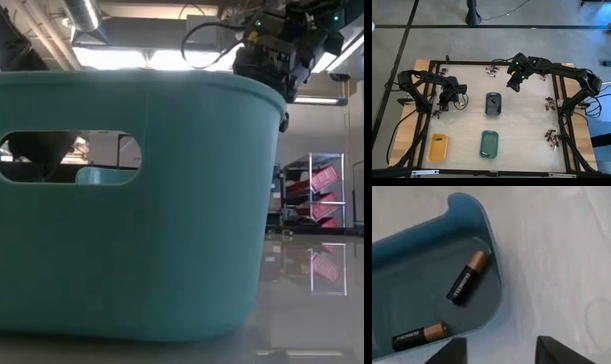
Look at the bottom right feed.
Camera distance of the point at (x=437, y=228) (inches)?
about 11.3 inches
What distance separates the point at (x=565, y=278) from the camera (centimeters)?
about 27.3 centimeters
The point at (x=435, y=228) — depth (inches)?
about 11.3 inches
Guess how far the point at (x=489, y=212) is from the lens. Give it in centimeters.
about 30.9 centimeters
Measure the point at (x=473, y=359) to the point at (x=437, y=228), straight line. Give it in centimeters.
about 11.3 centimeters
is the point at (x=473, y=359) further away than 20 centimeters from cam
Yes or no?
yes
